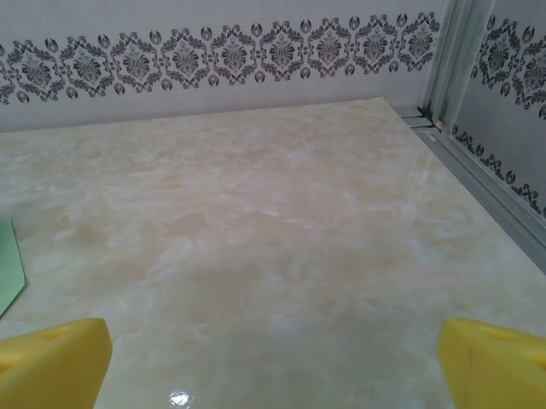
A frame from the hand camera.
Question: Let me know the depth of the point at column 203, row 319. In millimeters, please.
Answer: about 211mm

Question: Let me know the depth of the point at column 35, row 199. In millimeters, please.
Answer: about 307mm

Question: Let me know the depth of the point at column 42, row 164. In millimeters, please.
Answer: about 355mm

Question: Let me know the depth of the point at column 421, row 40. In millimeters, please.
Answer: about 438mm

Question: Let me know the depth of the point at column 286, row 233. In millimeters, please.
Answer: about 269mm

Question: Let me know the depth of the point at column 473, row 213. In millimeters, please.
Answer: about 283mm

